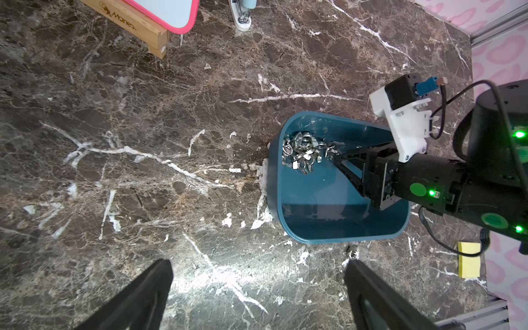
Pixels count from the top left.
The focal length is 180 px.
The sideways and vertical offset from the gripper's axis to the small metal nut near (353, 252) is 0.17 meters to the right and 0.19 meters down.
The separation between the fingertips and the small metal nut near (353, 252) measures 0.31 meters.
